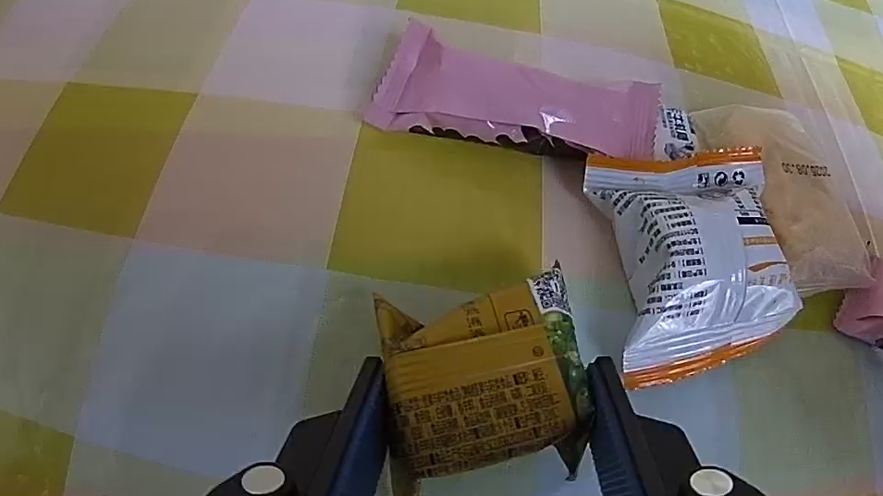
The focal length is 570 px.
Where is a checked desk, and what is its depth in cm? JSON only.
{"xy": [118, 81], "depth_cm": 16.2}
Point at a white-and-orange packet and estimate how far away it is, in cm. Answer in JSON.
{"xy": [692, 266], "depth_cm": 13.3}
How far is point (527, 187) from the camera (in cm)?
17.0
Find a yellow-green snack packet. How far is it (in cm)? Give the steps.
Pixel: (479, 396)
Edges: (393, 411), (584, 369)
Size in pixels = √((584 − 393)² + (411 − 369)²) = 196 px
Actual size ≈ 3.9 cm
Distance = focal length × actual size / size in pixels = 570 × 3.9 / 196 = 11.3 cm
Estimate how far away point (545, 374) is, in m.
0.110
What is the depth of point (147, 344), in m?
0.123
